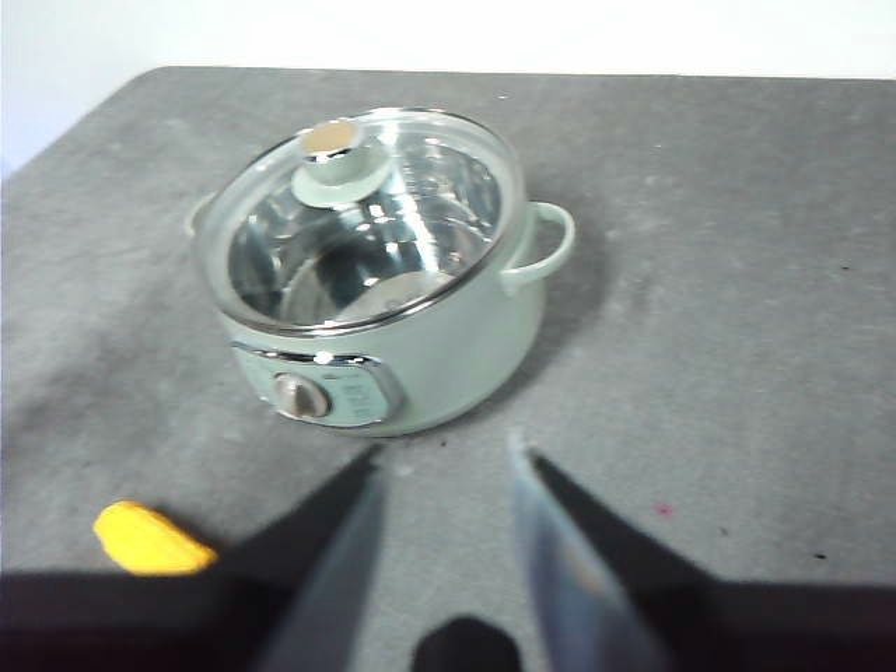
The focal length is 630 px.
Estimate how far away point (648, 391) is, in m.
0.459
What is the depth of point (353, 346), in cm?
37.9
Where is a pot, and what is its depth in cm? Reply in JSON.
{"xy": [408, 352], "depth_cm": 38.9}
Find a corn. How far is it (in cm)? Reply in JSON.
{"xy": [146, 539], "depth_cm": 43.1}
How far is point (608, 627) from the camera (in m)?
0.065
